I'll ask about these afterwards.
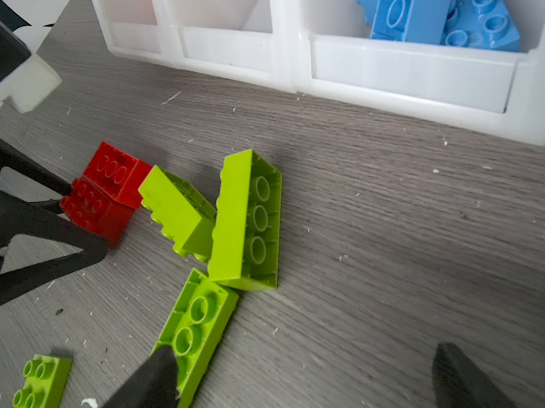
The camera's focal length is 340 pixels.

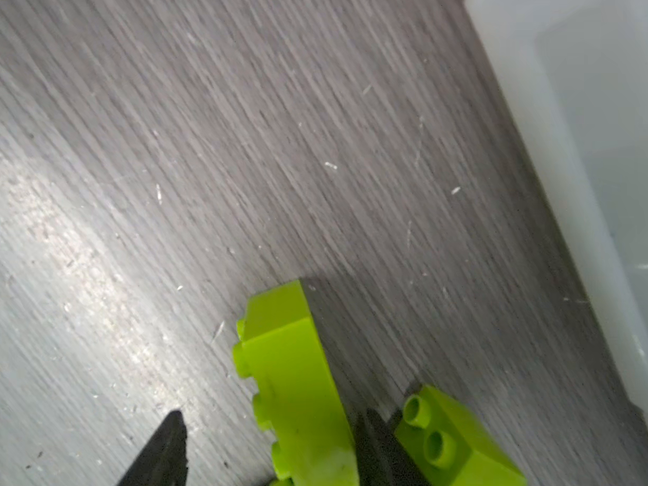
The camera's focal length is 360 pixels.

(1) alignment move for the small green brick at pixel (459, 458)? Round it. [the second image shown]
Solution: right by 5 centimeters, then down by 1 centimeter
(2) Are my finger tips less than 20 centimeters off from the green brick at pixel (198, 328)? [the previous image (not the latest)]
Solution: yes
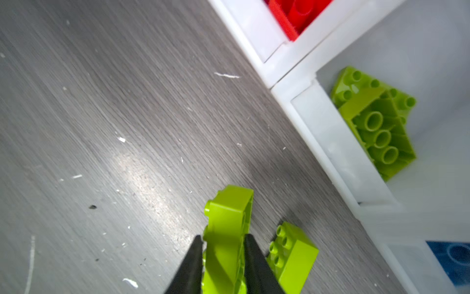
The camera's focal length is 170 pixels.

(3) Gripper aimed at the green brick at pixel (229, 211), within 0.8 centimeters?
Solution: no
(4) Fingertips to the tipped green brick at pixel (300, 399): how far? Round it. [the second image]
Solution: 1 centimeter
